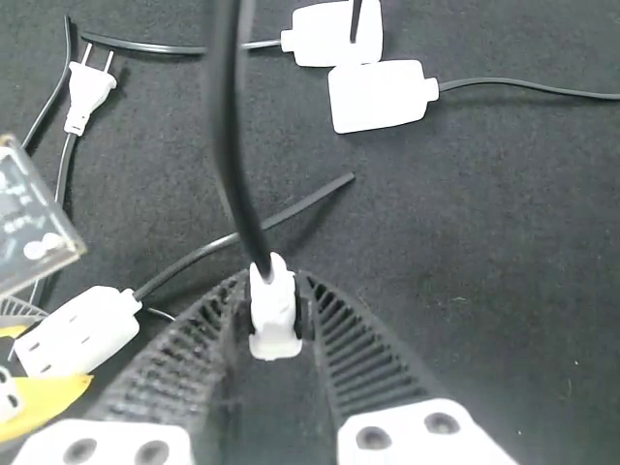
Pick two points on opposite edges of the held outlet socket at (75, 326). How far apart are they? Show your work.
Actual size ≈ 3.2 cm
Opposite edges: (61, 306), (101, 363)
Size in the image = sqrt((101 - 61)^2 + (363 - 306)^2) = 70 px
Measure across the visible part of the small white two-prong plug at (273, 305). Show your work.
Actual size ≈ 1.2 cm
Opposite edges: (251, 308), (295, 304)
Size in the image = sqrt((295 - 251)^2 + (308 - 304)^2) = 44 px
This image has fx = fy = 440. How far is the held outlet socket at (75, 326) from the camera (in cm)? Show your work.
Depth = focal length * actual size / size in the image = 440 * 3.2 / 70 = 20.1 cm
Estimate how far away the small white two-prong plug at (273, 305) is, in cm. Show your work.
Depth = focal length * actual size / size in the image = 440 * 1.2 / 44 = 12.0 cm
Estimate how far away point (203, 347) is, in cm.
9.7
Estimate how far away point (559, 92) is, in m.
0.232
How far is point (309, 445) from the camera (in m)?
0.197
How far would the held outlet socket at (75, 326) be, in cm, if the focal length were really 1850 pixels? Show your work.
Depth = focal length * actual size / size in the image = 1850 * 3.2 / 70 = 84.6 cm
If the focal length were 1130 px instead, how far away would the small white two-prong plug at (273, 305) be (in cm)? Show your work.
Depth = focal length * actual size / size in the image = 1130 * 1.2 / 44 = 30.8 cm
